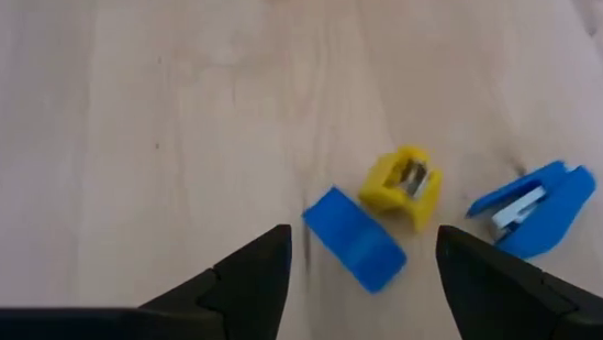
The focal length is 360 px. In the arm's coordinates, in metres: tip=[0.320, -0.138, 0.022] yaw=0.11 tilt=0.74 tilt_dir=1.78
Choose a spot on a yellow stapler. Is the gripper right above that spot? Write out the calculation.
Yellow stapler: pixel (400, 184)
Spot straight below the gripper: (363, 247)
Error right in the image ≈ 0.014 m
Error up in the image ≈ 0.023 m
Image right, in the arm's axes = (cos(yaw), sin(yaw)) = (cos(0.11), sin(0.11)) = (0.994, 0.110)
Image up, in the arm's axes = (-sin(yaw), cos(yaw)) = (-0.110, 0.994)
Move = error right × image right + error up × image up = 0.014 × (0.994, 0.110) + 0.023 × (-0.110, 0.994) = (0.011, 0.024) m
Target = tip + move = (0.320, -0.138) + (0.011, 0.024) = (0.331, -0.114) m
Distance to move = √(0.011² + 0.024²) = 0.026 m
Lined up (within 0.02 m)? 0.026 ≥ 0.02, so no
